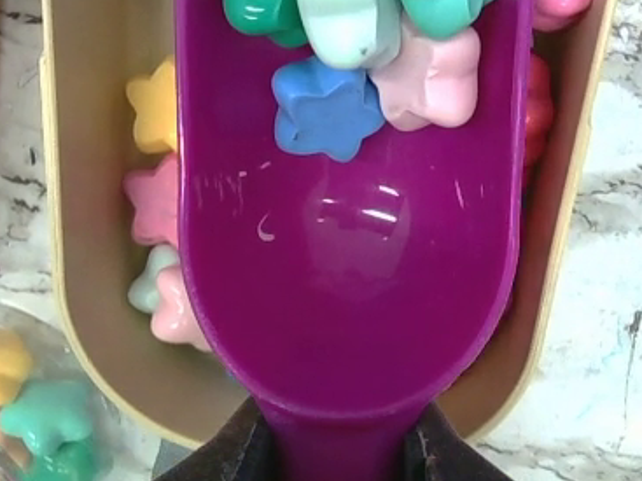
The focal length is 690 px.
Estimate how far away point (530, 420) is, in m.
0.198
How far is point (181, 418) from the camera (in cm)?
16.0
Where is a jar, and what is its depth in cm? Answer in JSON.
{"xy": [6, 415], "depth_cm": 18.1}
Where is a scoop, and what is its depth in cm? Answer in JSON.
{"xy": [350, 284], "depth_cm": 13.5}
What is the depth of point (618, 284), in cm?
18.0
